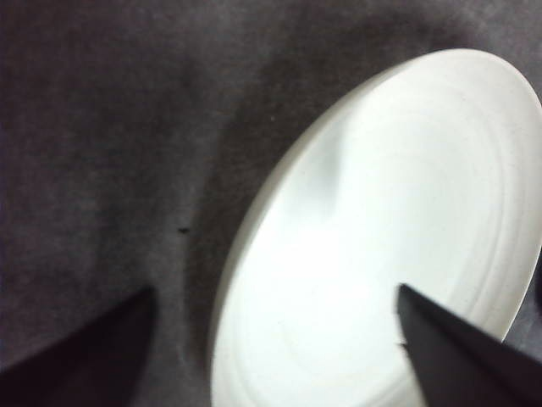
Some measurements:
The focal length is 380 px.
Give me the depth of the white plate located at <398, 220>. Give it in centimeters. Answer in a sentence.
It's roughly 17.7 centimetres from the lens.
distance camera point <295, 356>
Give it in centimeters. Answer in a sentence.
It's 16.4 centimetres away.
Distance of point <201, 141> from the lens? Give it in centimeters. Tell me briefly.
Roughly 12.3 centimetres.
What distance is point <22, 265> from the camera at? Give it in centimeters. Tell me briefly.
About 10.6 centimetres from the camera.
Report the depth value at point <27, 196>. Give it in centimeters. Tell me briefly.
Roughly 10.2 centimetres.
